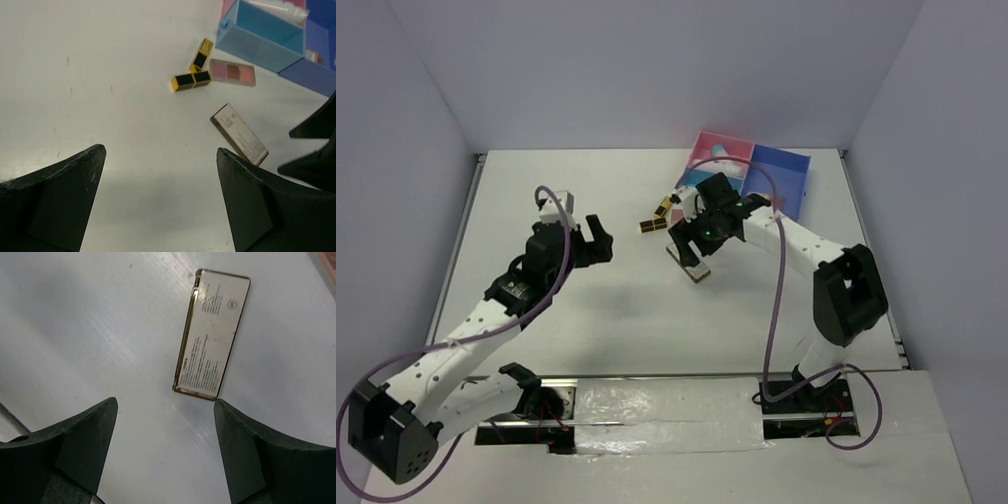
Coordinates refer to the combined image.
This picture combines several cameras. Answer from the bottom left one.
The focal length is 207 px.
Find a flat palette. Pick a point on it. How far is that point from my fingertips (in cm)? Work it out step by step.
Where the fingertips would meet: at (164, 402), depth ≈ 14.9 cm
Flat palette: at (212, 333), depth ≈ 20.8 cm
Forward = object depth - fingertip depth = 20.8 - 14.9 = 5.9 cm
Right of the fingertips ≈ 4.6 cm
Down from the fingertips ≈ -6.2 cm
Total distance = sqrt(forward^2 + right^2 + down^2) = sqrt(5.9^2 + 4.6^2 + (-6.2)^2) = 9.7 cm
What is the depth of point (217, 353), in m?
0.213
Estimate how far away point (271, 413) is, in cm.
23.2
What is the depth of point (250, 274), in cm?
19.4
